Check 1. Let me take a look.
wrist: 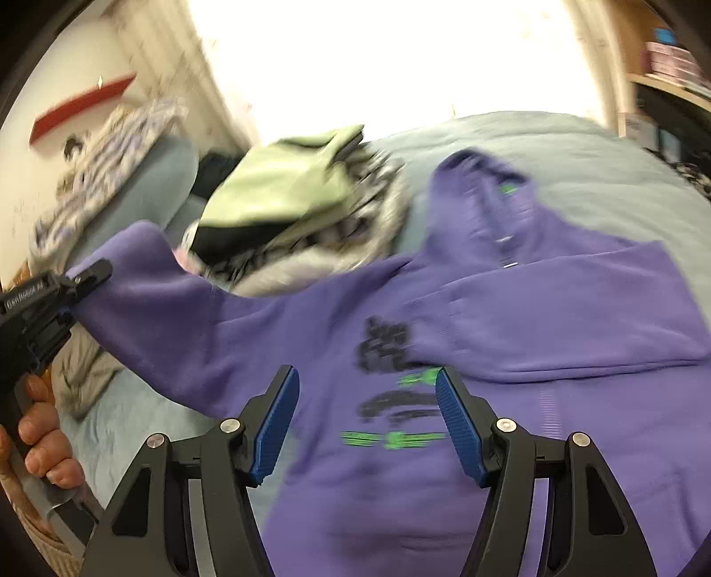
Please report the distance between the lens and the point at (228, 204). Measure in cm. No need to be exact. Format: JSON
{"estimate_cm": 39}
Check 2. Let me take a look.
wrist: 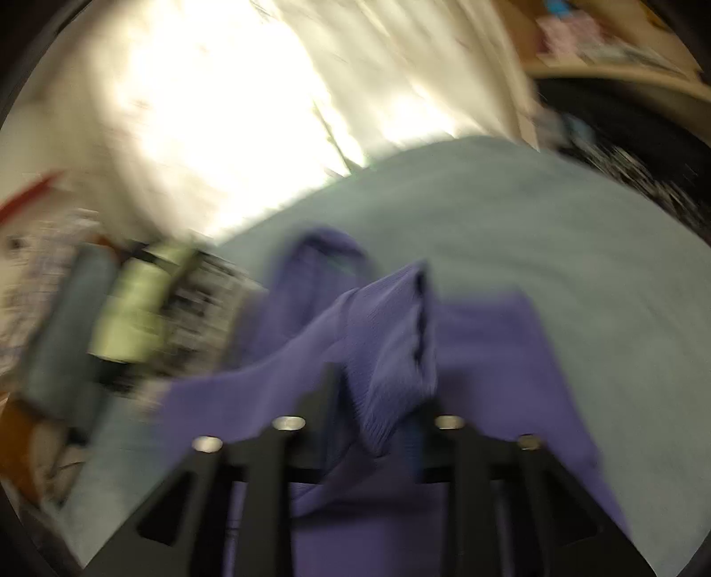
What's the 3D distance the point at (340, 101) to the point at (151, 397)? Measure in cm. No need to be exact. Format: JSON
{"estimate_cm": 124}
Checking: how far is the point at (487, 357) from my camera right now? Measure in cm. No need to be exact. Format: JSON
{"estimate_cm": 15}
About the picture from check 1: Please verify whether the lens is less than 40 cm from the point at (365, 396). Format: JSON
{"estimate": true}
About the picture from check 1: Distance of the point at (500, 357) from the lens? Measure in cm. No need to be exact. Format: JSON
{"estimate_cm": 24}
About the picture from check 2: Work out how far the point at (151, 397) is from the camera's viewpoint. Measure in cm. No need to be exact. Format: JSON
{"estimate_cm": 25}
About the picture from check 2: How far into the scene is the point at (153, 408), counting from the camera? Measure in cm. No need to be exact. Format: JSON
{"estimate_cm": 25}
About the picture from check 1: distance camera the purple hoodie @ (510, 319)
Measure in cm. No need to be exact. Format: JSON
{"estimate_cm": 27}
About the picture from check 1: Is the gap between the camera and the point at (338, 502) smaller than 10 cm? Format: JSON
{"estimate": false}
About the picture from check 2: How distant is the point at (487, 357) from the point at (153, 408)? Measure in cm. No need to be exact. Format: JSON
{"estimate_cm": 37}
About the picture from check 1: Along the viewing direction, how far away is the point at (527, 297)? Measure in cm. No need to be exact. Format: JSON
{"estimate_cm": 28}
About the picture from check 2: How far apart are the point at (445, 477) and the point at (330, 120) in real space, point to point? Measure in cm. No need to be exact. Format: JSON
{"estimate_cm": 130}
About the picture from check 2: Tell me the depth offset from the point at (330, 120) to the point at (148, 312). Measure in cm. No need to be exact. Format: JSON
{"estimate_cm": -73}
